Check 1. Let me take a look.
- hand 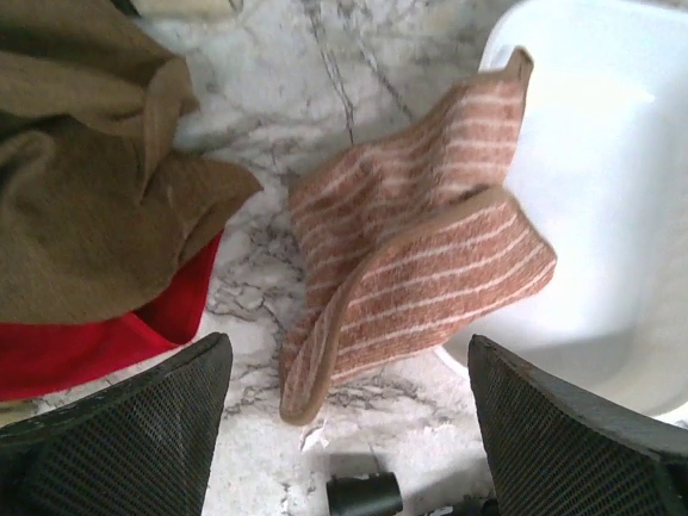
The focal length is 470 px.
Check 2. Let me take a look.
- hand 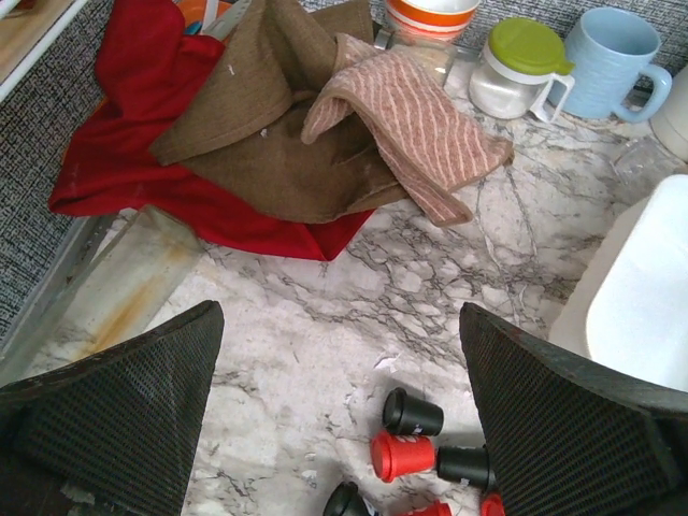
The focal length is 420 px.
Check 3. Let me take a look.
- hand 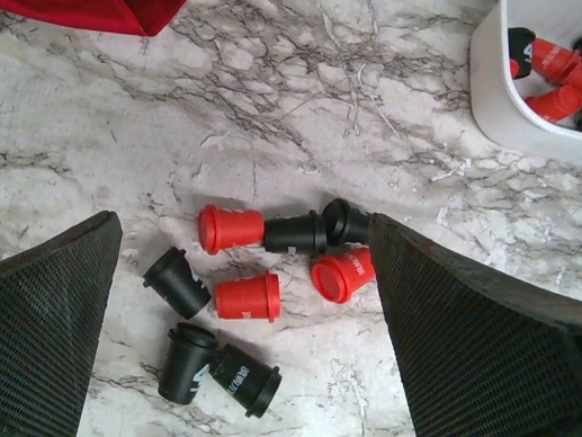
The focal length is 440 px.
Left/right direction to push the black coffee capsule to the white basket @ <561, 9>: right.
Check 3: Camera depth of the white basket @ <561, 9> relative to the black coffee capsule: farther.
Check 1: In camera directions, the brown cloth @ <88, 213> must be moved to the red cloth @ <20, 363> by 46 mm to the left, 99 mm down and 0 mm forward.
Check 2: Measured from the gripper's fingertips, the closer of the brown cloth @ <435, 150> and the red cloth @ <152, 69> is the brown cloth.
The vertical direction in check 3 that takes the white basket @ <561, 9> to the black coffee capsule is down.
